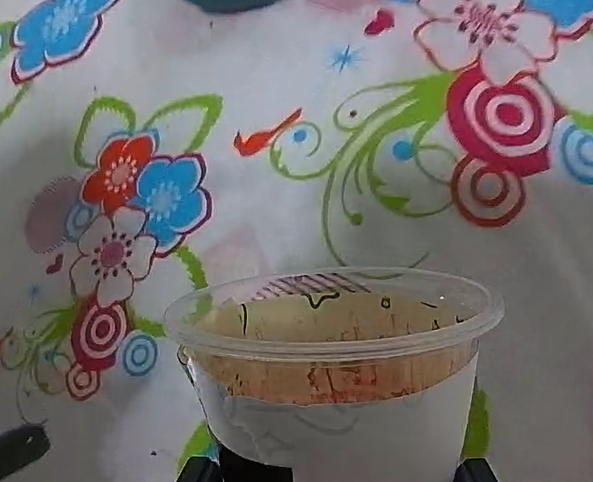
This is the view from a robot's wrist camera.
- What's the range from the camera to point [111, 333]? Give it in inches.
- 8 inches
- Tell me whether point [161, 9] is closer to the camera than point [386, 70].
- no
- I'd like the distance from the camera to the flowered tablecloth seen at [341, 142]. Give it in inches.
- 8 inches
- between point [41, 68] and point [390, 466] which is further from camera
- point [41, 68]
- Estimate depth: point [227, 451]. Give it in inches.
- 4 inches
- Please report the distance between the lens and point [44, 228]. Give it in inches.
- 9 inches
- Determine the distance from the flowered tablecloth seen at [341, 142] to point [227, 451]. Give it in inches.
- 5 inches
